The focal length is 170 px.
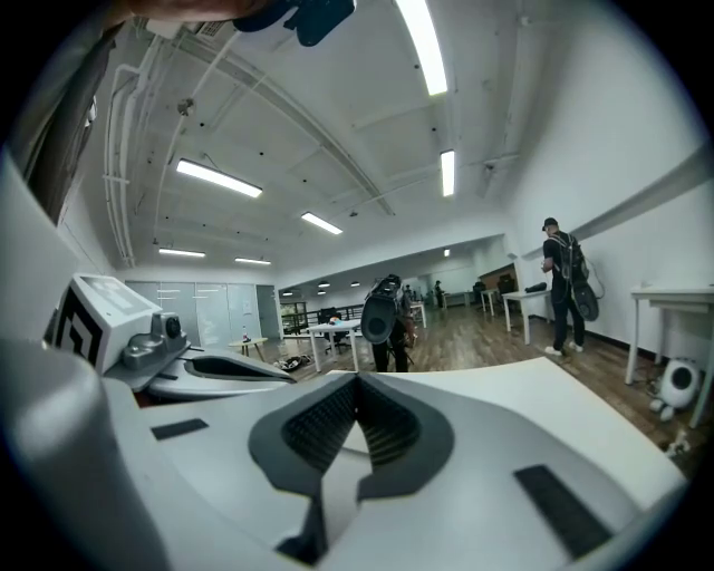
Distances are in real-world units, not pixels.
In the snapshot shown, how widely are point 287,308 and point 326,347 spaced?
93.44 inches

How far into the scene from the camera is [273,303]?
550.5cm

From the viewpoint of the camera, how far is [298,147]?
215.8cm

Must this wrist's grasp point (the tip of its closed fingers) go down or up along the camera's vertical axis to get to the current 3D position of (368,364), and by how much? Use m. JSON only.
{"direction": "down", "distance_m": 1.155}

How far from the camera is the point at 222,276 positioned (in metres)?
4.716

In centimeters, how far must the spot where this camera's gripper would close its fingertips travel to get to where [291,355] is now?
401.6

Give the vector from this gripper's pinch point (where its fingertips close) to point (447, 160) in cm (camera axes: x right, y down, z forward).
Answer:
(125.8, -188.0, 175.9)

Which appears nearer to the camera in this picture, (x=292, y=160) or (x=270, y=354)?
(x=292, y=160)

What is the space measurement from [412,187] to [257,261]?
5.034 meters

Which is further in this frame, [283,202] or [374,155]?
[283,202]

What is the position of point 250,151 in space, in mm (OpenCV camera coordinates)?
(-1733, -2225, 1972)

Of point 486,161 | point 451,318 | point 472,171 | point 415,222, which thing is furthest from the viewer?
point 451,318

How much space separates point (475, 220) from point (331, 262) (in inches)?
164.55

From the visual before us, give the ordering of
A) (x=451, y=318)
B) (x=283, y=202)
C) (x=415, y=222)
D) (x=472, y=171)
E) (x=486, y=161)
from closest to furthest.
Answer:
(x=486, y=161)
(x=472, y=171)
(x=283, y=202)
(x=415, y=222)
(x=451, y=318)

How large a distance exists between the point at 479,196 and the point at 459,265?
87.93 inches

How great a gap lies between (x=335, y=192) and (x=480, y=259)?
473.8 cm

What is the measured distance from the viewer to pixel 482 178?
2756 millimetres

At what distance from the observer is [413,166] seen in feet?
8.933

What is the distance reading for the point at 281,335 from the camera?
5.317 metres

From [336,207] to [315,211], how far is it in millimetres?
560

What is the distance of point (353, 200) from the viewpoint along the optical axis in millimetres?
3819

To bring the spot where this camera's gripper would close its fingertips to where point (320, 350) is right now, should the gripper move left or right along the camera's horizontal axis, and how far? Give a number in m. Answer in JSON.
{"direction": "left", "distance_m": 0.877}

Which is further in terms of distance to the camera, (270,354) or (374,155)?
(270,354)

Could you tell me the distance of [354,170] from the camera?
105.70 inches

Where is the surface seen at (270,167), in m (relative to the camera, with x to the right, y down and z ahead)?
(-1.581, -2.191, 2.439)

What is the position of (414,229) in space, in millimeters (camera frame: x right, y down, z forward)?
(1456, -1590, 4161)

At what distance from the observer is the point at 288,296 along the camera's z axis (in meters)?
5.683
